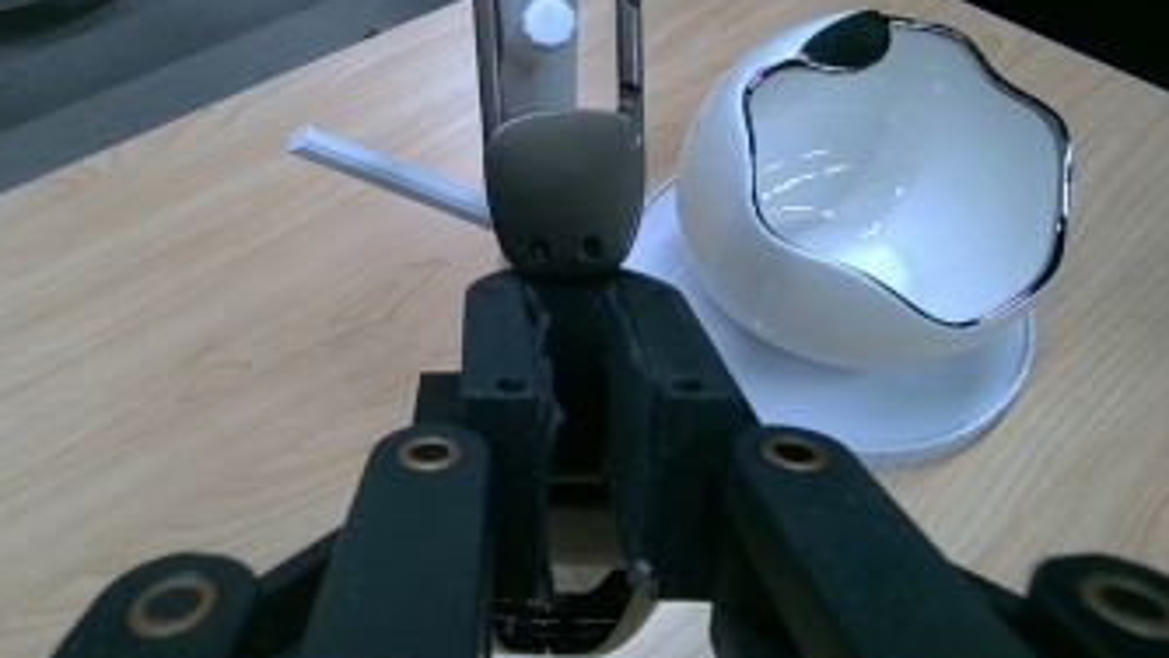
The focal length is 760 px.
I'm about to grab the white egg-shaped bowl. How wide is it?
12.4 cm
The white egg-shaped bowl located at (883, 187) is how far from the brown-grey metal carabiner clip located at (558, 134)?
26.6 cm
Compute the depth of the brown-grey metal carabiner clip in camera coordinates.
11.0 cm
